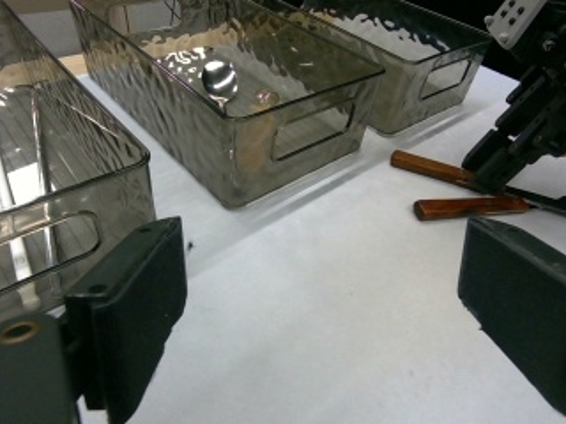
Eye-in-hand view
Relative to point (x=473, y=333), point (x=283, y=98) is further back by 17.7 cm.
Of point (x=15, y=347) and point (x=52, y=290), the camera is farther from point (x=52, y=290).
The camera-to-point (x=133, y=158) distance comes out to 21.4 cm.
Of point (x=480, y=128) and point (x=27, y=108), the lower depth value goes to point (x=27, y=108).
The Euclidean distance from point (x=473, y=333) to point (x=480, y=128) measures 26.5 cm.
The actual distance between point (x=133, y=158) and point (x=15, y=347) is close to 16.9 cm.
